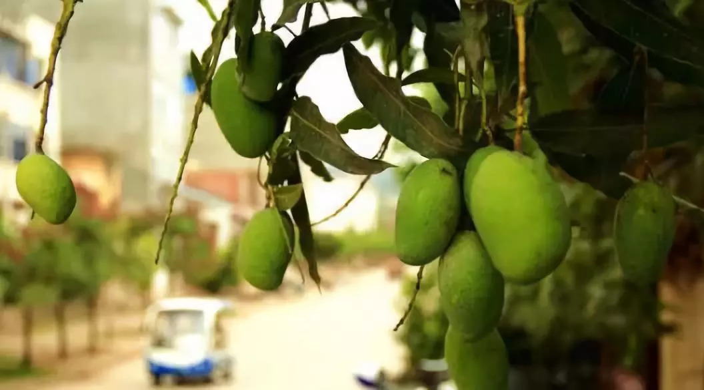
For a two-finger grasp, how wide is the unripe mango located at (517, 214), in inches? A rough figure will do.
3 in
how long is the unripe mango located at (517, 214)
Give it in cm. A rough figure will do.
11 cm
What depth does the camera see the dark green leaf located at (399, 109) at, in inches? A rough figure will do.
42 in
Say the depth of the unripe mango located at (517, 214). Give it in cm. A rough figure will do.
93 cm
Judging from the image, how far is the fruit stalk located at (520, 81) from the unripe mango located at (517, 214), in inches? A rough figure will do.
4 in
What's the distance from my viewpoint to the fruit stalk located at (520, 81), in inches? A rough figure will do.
36 in
